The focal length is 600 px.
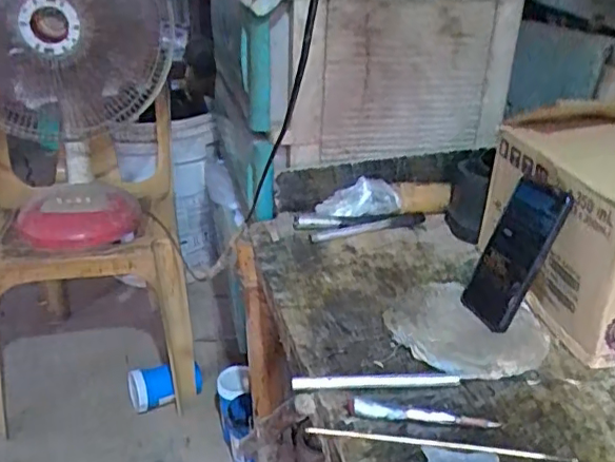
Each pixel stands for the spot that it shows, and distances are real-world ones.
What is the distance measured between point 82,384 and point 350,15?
1031mm

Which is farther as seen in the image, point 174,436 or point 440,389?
point 174,436

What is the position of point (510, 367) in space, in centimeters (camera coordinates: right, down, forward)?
(20.5, 13.8, 60.7)

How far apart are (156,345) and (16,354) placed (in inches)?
15.54

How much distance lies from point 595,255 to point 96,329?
128.4 centimetres

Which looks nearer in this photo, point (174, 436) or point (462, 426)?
point (462, 426)

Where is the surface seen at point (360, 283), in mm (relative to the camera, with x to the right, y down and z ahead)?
(68, 66, 763)

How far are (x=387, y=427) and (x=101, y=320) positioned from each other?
3.942 feet

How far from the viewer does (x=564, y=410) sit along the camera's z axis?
56.3cm

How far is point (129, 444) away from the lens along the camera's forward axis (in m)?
1.213

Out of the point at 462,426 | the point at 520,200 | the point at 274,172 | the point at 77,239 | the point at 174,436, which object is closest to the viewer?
the point at 462,426

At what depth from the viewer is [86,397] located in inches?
52.93

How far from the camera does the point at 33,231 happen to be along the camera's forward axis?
1.107 metres

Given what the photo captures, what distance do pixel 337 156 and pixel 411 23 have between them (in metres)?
0.230

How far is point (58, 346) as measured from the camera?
5.016 ft

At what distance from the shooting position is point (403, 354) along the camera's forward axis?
0.623 metres

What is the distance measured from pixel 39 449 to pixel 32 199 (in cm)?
50.7

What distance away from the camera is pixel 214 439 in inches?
48.22

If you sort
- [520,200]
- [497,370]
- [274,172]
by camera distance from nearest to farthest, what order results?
[497,370] → [520,200] → [274,172]

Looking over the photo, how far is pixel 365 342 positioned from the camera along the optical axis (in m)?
0.654

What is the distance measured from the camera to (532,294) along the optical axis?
72.5 centimetres

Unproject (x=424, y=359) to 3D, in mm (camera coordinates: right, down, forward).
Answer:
(120, 131, 614)
